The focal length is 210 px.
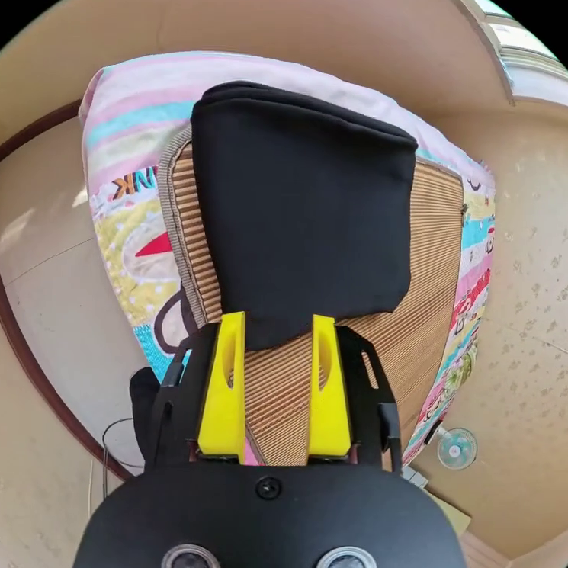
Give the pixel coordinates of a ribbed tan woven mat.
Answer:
(412, 313)

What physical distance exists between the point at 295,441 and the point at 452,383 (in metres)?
1.387

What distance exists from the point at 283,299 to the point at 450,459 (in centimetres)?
218.8

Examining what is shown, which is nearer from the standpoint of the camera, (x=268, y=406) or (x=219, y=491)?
(x=219, y=491)

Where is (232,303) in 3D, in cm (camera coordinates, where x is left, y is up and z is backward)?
(6.0, -2.2, -24.9)

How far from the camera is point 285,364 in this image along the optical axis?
326 mm

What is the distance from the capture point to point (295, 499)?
35 mm

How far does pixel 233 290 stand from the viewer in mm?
247

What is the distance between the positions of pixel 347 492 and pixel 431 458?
3.147 meters

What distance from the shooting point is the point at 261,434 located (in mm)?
323

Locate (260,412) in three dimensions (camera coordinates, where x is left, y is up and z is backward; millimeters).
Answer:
(39, -211, -314)

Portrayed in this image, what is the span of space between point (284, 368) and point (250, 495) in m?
0.302

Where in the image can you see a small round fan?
(457,448)

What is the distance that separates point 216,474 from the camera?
1.58 inches

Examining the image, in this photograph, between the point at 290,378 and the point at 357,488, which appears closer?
the point at 357,488

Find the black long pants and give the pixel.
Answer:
[302, 206]

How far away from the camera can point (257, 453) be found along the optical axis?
32.1 cm

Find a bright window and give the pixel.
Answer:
(527, 54)

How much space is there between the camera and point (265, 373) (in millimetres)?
310

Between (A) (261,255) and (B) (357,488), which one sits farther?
(A) (261,255)

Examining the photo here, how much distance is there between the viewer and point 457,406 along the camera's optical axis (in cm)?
139.1
